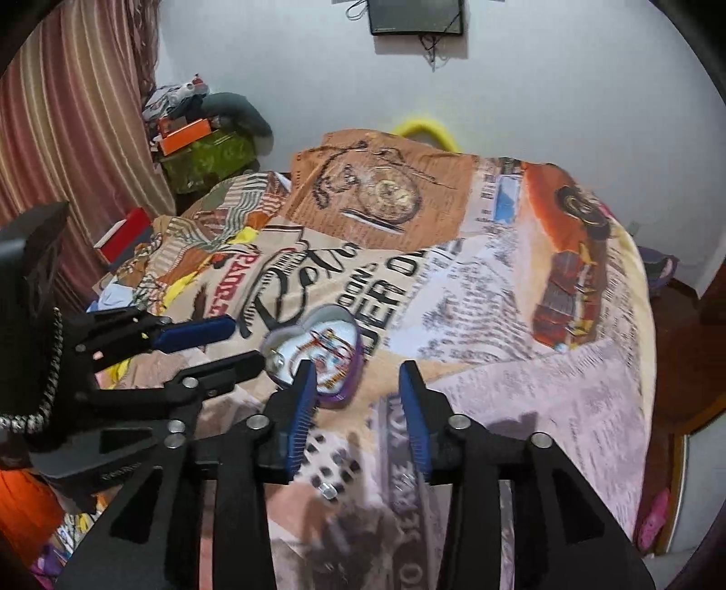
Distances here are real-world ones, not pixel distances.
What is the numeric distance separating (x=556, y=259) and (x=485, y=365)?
11.31 inches

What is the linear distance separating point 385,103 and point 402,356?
1289mm

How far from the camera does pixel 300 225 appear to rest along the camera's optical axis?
52.9cm

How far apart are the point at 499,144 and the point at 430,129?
13.17 inches

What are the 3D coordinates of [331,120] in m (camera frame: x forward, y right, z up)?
(1.258, -0.119, 0.945)

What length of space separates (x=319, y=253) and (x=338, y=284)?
10.6cm

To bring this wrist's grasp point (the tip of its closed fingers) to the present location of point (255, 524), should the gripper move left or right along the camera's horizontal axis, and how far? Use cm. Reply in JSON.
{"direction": "left", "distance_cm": 2.2}

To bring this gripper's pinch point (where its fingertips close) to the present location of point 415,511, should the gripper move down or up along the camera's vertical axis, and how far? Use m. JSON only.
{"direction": "down", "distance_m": 0.112}

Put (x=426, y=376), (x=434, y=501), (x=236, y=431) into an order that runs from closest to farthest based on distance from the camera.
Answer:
1. (x=236, y=431)
2. (x=434, y=501)
3. (x=426, y=376)

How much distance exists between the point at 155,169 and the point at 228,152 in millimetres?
504

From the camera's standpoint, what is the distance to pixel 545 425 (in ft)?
0.619

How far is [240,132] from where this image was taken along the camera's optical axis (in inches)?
53.33

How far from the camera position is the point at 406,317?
11.71 inches

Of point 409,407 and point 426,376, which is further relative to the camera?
point 426,376

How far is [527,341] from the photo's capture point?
0.813ft

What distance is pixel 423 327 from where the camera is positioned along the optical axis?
286mm

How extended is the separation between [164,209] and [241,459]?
1911 mm

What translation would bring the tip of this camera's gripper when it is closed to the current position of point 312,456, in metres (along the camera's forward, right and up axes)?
(0.058, -0.032, -0.082)

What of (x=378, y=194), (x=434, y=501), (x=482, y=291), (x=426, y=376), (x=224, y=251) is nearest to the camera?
(x=434, y=501)

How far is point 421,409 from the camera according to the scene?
0.086 meters

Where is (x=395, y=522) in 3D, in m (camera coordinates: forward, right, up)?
(0.147, 0.029, -0.153)

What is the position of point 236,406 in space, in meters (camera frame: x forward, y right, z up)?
(0.253, -0.119, -0.108)

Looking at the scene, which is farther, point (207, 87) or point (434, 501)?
point (207, 87)

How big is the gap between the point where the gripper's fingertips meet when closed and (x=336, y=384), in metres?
0.103

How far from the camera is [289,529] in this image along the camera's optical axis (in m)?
0.145

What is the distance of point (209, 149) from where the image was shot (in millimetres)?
1218

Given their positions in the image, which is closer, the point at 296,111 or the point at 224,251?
the point at 224,251
